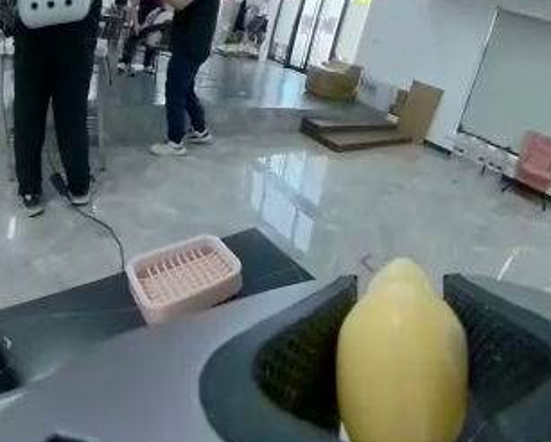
What's the camera's distance to the point at (x=533, y=81) in cm? Tell me briefly.
216 centimetres.
What's the camera's distance to the point at (x=162, y=124) in cm? Tell me briefly.
242 centimetres.
What's the camera's distance to the point at (x=487, y=4) in cm? Tell me briefly.
219 centimetres.
What's the camera's distance to the point at (x=413, y=61) in cm? Tell me briefly.
347 centimetres.
What's the camera's distance to the point at (x=472, y=61) in cm? Tell me briefly.
272 centimetres.
What's the camera's distance to the point at (x=424, y=142) in cm? Tell me briefly.
373 centimetres.
So how far is the point at (x=413, y=61) from the point at (x=424, y=142) in cm? Tell me briefly.
roughly 141 centimetres
